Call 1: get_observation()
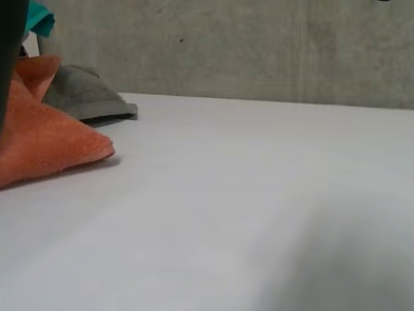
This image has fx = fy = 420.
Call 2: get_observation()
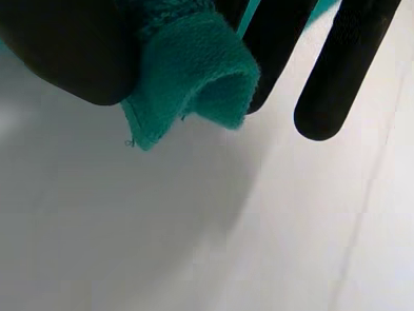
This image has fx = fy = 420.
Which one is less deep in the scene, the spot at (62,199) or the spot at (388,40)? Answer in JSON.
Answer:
{"value": "spot at (62,199)"}
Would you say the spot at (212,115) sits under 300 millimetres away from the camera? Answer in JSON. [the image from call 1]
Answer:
{"value": false}
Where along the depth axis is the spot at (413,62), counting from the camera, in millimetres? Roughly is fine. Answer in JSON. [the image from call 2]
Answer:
{"value_mm": 389}
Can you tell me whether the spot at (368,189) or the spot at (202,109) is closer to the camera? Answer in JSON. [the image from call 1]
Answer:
{"value": "spot at (368,189)"}
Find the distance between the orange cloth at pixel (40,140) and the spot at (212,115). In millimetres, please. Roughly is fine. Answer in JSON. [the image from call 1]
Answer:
{"value_mm": 271}
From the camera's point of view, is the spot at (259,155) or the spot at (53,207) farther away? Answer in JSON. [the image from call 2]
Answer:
{"value": "spot at (259,155)"}
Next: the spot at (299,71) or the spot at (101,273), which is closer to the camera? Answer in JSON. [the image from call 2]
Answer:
{"value": "spot at (101,273)"}
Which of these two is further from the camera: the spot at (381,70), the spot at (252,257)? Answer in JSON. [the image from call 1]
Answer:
{"value": "spot at (381,70)"}
